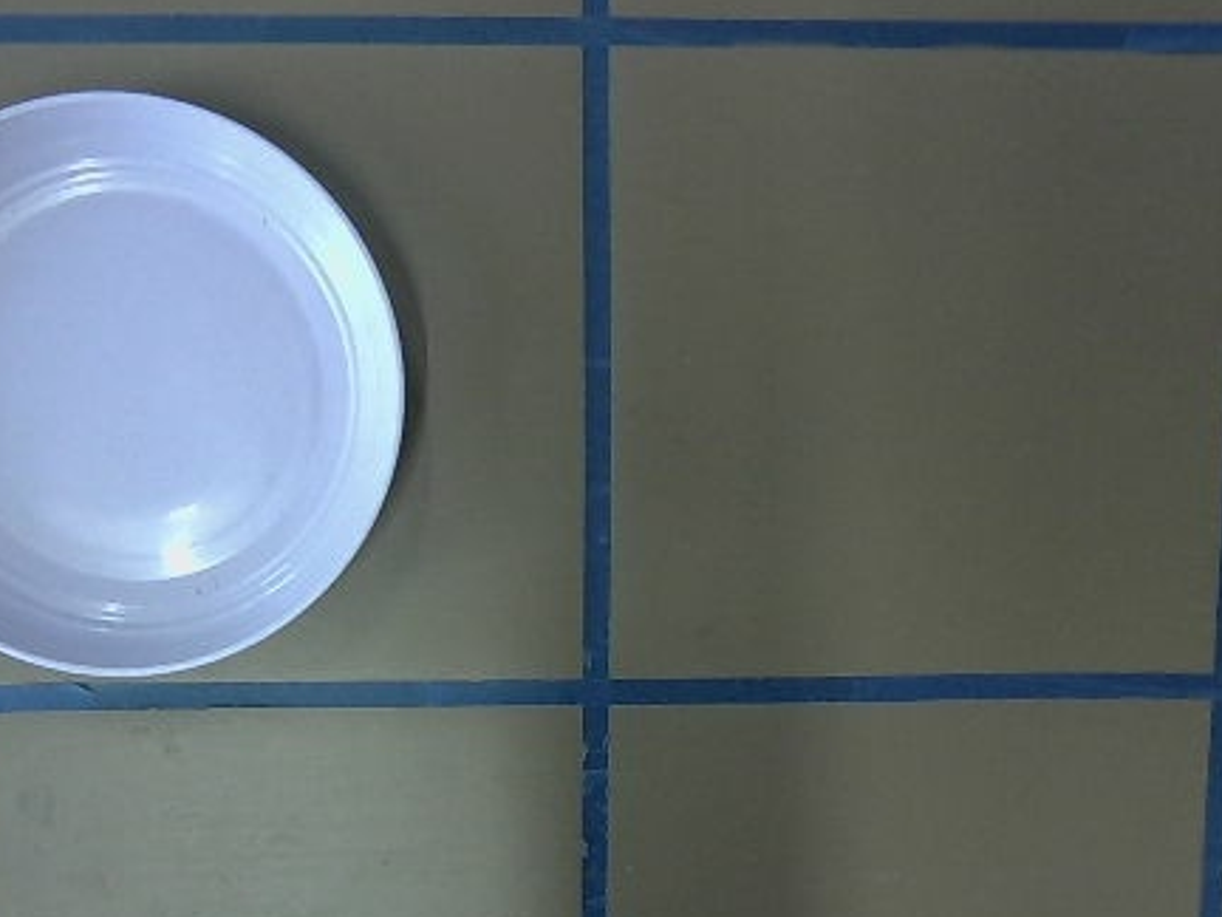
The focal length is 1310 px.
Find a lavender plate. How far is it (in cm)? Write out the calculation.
Location: (114, 372)
Edges: (113, 91), (113, 675)
Span in pixels = 675 - 91 = 584 px
Actual span ≈ 19.9 cm
Distance = focal length × actual span / span in pixels = 1310 × 19.9 / 584 = 44.6 cm
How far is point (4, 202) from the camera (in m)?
0.456
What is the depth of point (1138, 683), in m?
0.496
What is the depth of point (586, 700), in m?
0.490
